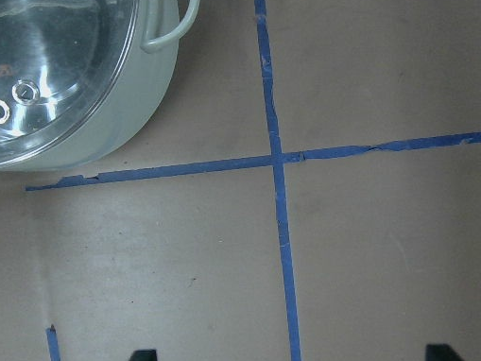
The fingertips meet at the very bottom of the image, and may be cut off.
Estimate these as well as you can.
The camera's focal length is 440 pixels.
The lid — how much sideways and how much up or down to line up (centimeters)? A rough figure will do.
19 centimetres to the left, 17 centimetres up
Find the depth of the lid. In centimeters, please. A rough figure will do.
36 centimetres
